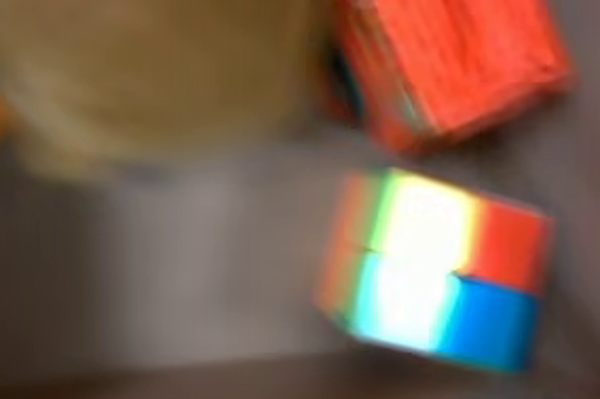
the colour cube at x=438, y=248 width across:
5 centimetres
